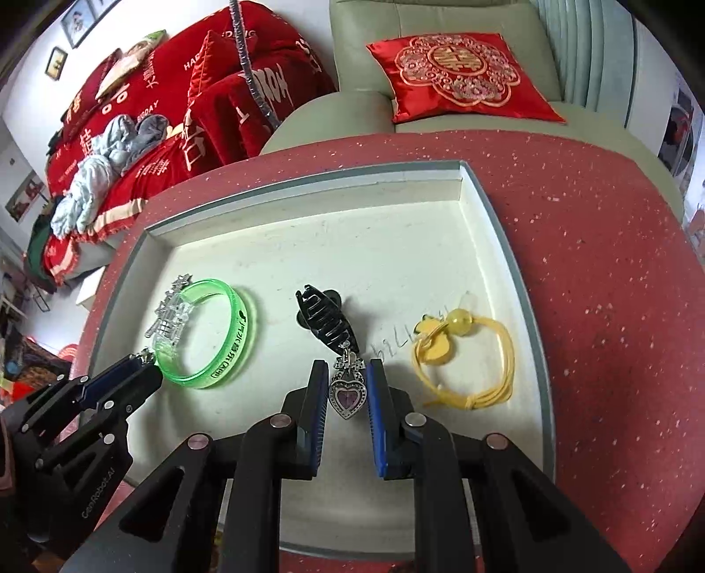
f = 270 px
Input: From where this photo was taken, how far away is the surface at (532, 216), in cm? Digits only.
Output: 16.3
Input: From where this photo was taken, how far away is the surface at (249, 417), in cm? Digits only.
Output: 13.2
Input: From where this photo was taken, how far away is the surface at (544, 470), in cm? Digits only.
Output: 6.7
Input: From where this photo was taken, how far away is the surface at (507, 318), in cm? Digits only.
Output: 11.7
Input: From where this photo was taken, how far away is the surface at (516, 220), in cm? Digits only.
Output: 16.5
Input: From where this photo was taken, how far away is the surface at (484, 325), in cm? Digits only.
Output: 12.6
